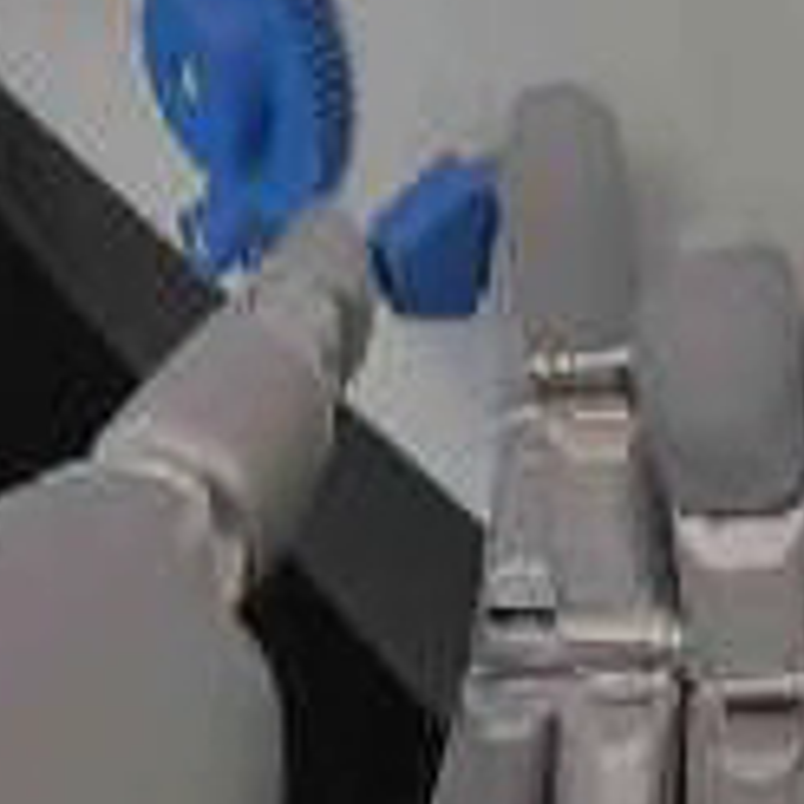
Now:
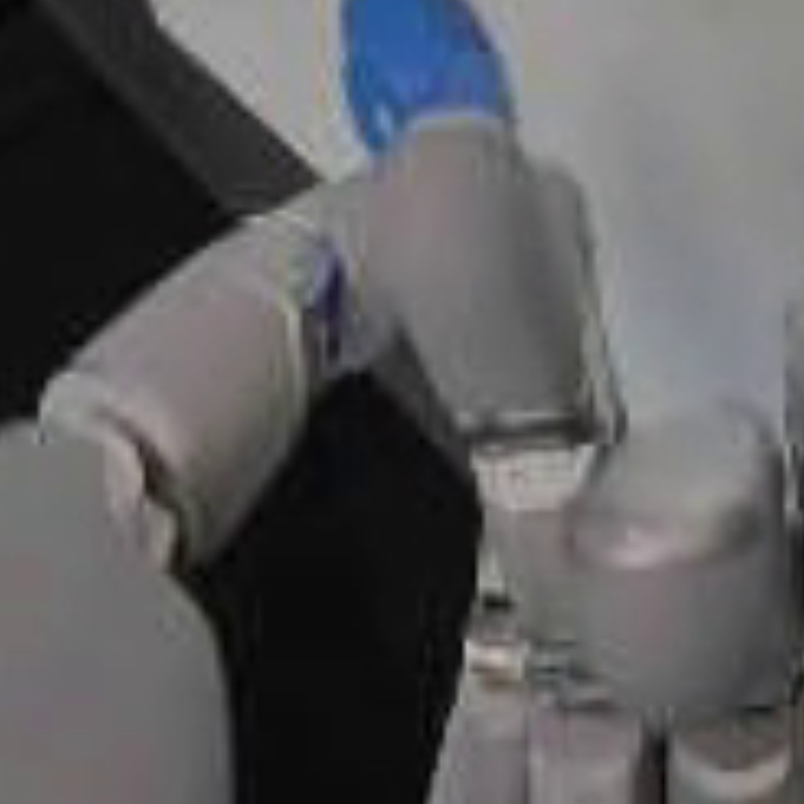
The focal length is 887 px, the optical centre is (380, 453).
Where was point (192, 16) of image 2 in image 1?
[24, 54]
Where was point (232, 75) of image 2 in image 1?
[63, 118]
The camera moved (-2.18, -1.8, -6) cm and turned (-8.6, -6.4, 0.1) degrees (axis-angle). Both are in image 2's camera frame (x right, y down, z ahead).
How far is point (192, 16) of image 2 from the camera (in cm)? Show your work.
Match in image 1: (24, 54)
Lens distortion: too large to triangulate
Depth by eye: about 37.3 cm
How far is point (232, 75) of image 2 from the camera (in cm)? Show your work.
Match in image 1: (63, 118)
Lens distortion: too large to triangulate
Depth by eye: about 37.1 cm
